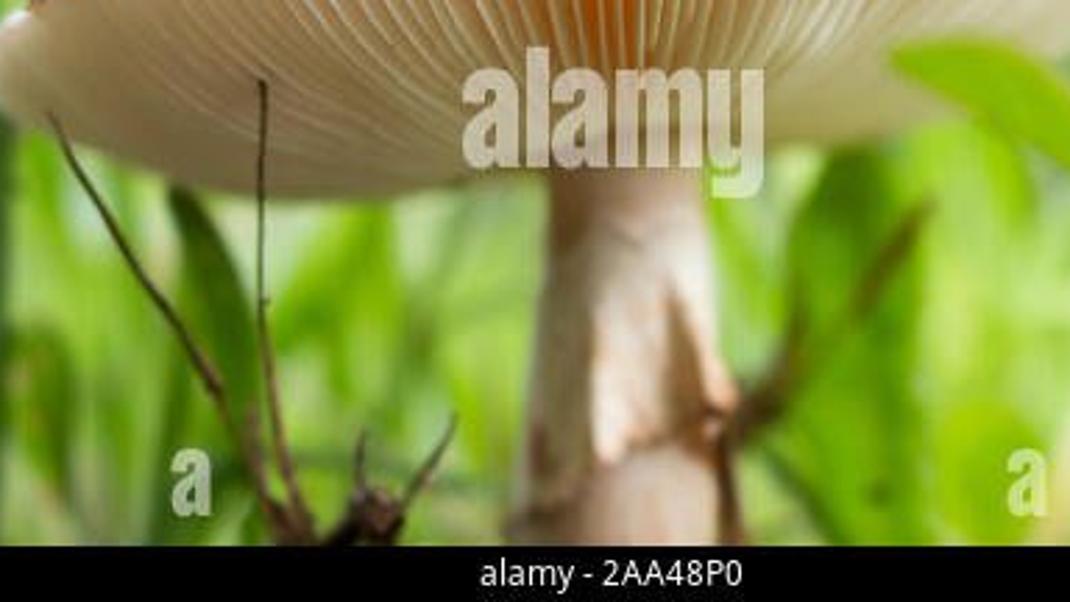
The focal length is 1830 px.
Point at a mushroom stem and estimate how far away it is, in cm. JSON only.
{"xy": [625, 369], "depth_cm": 18.8}
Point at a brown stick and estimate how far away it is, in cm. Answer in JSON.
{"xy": [171, 321], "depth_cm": 17.1}
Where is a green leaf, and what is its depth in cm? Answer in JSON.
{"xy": [859, 360], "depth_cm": 20.6}
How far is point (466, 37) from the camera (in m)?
0.161
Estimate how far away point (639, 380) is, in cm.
18.9
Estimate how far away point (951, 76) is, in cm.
16.2
